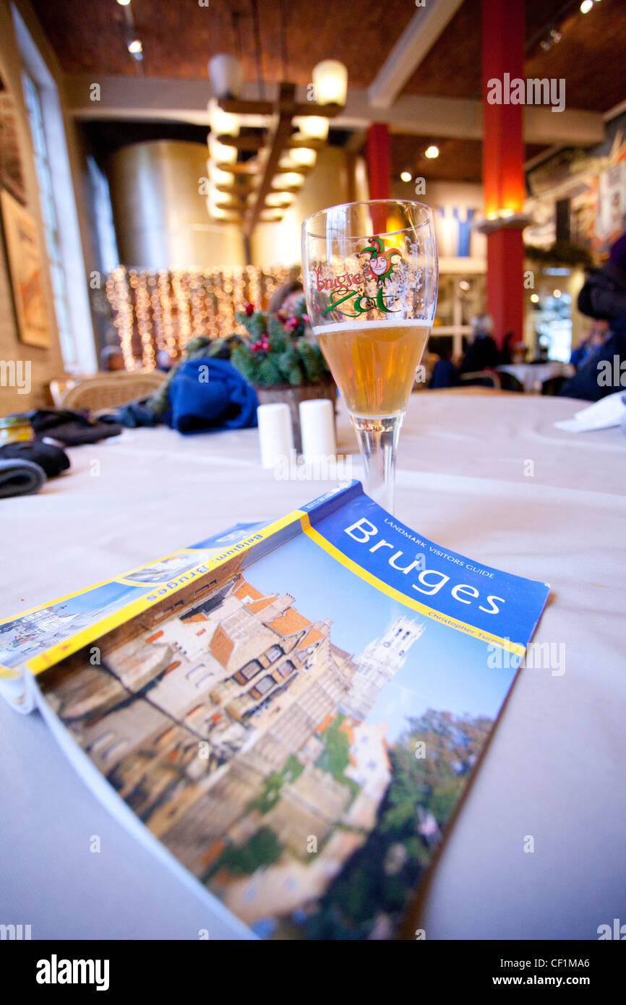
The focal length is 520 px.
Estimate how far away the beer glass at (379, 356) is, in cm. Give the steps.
Endpoints: (389, 200), (389, 512)
Actual size ≈ 21.4 cm
Size in pixels = 512 - 200 = 312 px
Depth = focal length × actual size / size in pixels = 520 × 21.4 / 312 = 35.7 cm
